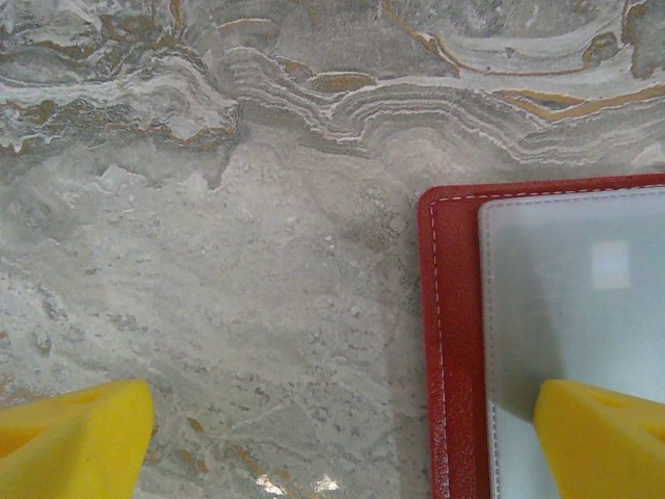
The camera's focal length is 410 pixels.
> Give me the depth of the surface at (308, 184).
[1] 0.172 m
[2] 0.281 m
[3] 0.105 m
3
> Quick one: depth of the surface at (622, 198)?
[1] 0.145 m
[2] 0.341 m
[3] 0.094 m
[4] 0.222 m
3
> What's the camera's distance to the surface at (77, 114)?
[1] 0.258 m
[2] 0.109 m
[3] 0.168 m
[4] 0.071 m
2
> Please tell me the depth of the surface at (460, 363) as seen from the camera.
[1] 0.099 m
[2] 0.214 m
1
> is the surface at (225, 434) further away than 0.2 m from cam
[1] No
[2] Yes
1
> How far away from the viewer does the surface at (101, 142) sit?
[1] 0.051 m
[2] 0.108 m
2
